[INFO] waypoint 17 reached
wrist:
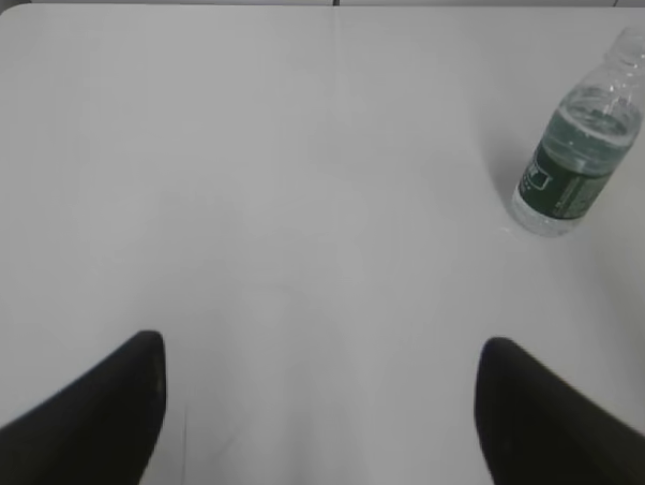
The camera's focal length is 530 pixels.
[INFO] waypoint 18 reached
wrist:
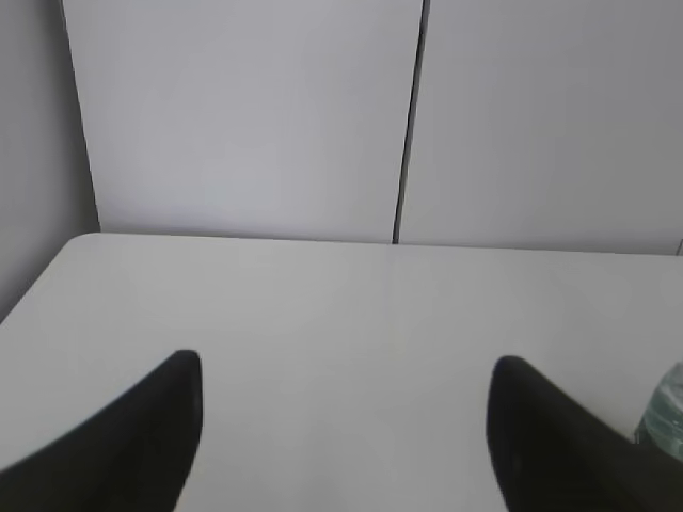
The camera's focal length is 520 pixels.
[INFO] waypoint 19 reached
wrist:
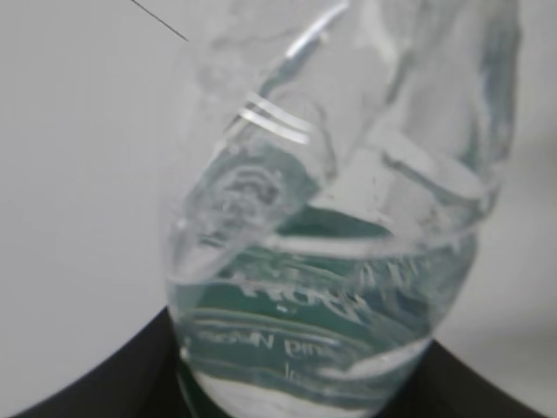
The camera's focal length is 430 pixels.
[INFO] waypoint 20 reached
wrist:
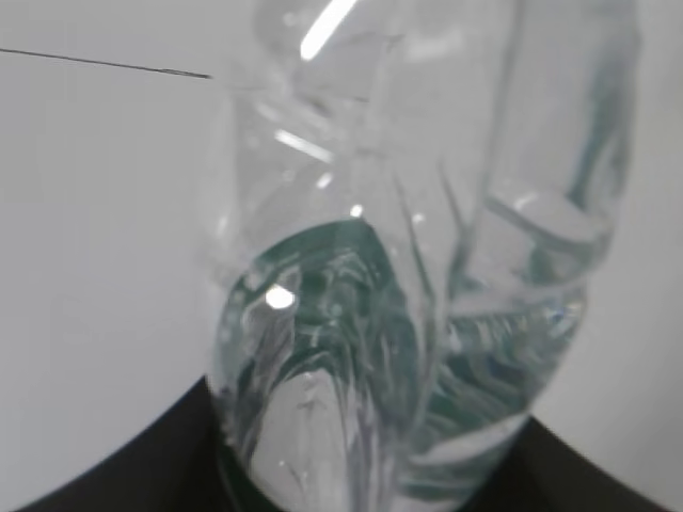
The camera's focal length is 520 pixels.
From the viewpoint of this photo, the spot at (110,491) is 2.7 in away.
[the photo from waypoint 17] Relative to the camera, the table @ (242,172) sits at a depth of 18.8 in.
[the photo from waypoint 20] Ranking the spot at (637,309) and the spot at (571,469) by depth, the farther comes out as the spot at (637,309).
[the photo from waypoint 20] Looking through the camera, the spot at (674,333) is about 7.4 in away.
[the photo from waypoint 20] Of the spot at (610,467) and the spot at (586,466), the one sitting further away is the spot at (610,467).
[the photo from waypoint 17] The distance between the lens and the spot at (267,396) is 13.7 in.
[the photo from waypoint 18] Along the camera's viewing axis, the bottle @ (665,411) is 12.7 in out.
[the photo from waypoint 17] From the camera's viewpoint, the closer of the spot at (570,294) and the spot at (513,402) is the spot at (513,402).
